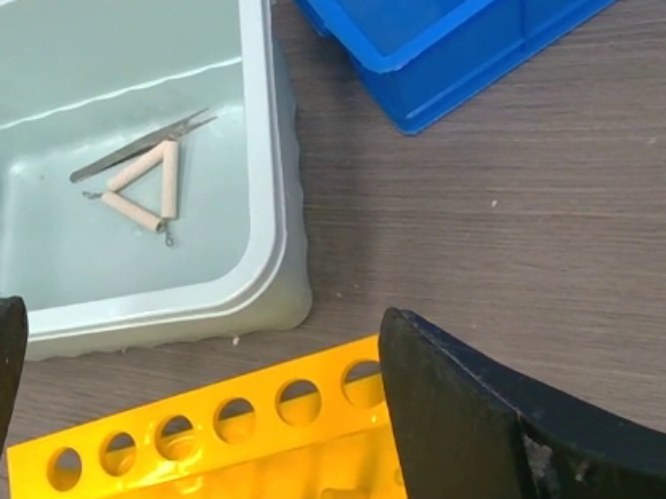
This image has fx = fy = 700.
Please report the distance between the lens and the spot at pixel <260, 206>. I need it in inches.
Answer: Roughly 11.5 in from the viewpoint.
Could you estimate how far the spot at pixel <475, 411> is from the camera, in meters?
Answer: 0.101 m or so.
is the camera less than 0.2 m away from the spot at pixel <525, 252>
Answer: No.
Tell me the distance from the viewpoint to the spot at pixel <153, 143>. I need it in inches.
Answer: 19.2 in.
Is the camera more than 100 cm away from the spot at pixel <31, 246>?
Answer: No.
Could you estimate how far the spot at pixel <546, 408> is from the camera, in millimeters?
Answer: 96 mm.
